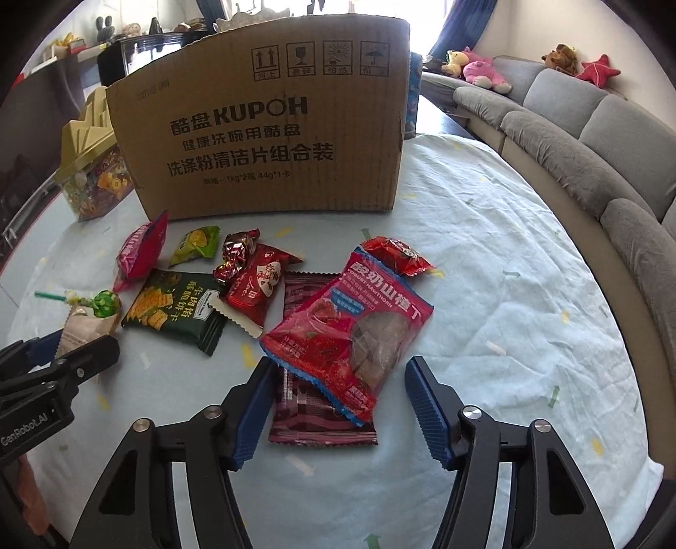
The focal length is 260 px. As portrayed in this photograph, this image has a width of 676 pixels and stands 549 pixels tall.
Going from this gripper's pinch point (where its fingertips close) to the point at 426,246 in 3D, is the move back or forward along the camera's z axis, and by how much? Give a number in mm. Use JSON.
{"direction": "forward", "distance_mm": 47}

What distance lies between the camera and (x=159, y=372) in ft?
0.385

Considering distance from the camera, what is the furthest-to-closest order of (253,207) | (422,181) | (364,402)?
(422,181) → (253,207) → (364,402)

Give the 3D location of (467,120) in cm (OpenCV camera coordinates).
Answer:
(77.2, -104.5, 121.4)

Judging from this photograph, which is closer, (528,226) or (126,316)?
(126,316)

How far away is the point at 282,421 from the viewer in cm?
10.1

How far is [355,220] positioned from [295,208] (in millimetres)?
48

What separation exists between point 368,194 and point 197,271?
136 mm

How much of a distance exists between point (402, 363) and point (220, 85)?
0.646 feet

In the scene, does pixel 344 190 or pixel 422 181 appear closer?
pixel 344 190

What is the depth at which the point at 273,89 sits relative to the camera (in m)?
0.119

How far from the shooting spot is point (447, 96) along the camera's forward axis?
129.2 centimetres

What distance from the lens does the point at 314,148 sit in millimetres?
155

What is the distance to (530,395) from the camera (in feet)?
0.347

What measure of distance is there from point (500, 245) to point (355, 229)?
0.119 metres

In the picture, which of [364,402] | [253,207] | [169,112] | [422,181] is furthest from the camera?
[422,181]

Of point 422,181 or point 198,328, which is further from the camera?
point 422,181

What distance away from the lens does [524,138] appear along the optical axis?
0.707 meters

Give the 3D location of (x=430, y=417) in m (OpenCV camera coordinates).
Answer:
(0.032, 0.045, 0.082)

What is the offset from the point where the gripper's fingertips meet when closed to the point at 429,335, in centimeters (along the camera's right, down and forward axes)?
(4.6, -1.3, 0.5)

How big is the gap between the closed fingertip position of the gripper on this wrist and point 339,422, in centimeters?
3.5

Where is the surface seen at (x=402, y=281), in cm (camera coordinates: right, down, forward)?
(3.4, -0.5, 14.4)

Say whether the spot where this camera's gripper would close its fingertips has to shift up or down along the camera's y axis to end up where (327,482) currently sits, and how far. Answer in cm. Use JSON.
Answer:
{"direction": "down", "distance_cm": 4.5}

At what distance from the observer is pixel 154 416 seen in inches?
3.98

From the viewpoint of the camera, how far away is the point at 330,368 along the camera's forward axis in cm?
10.2

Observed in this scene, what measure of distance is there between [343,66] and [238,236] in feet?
0.409

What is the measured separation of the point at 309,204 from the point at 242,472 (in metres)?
0.181
